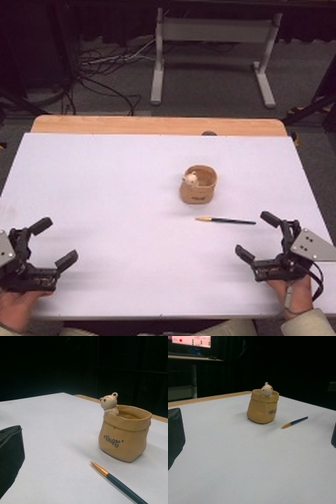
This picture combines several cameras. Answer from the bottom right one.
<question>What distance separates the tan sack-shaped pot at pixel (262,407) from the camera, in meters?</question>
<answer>About 0.391 m</answer>
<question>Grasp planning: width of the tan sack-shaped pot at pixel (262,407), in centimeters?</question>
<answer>About 7.9 cm</answer>
